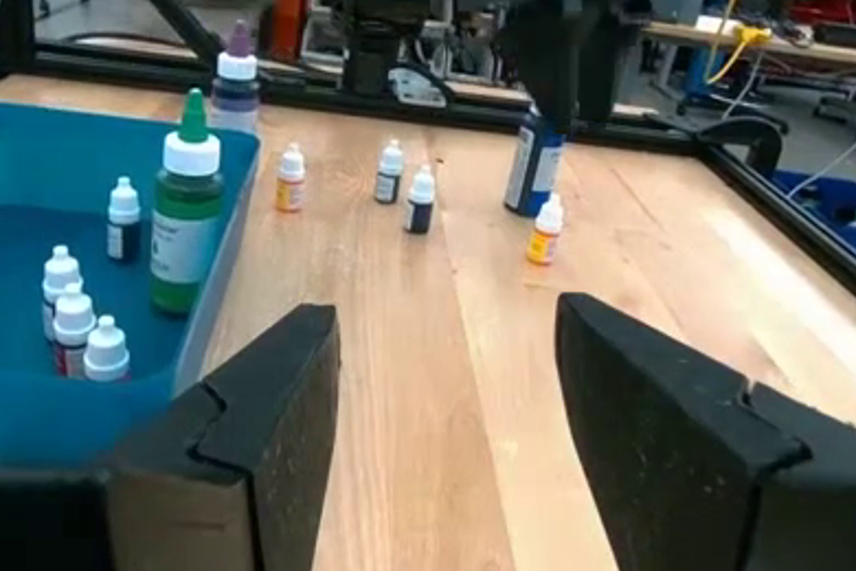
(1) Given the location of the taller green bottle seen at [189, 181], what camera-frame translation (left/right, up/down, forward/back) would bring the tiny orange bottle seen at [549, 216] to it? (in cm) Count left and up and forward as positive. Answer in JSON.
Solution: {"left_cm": 20.6, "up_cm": 2.0, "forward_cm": -13.7}
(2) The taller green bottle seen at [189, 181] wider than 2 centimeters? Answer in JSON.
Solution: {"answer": true}
